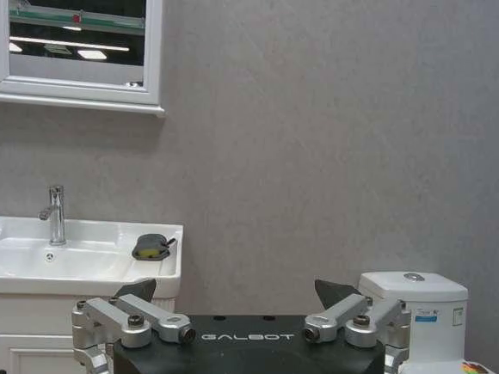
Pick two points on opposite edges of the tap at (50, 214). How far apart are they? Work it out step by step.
Real size ≈ 18.3 cm
Edge pixels: (50, 187), (52, 245)
Size in the image = sqrt((52 - 50)^2 + (245 - 187)^2) = 58 px
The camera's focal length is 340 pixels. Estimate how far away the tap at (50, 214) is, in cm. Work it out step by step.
Distance from the camera = focal length * real size / size in the image = 340 * 18.3 / 58 = 107.3 cm
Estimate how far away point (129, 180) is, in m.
1.103
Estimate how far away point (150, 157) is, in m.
1.090
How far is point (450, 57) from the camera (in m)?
1.078
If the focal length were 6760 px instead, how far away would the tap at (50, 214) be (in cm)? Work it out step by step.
Distance from the camera = focal length * real size / size in the image = 6760 * 18.3 / 58 = 2132.9 cm
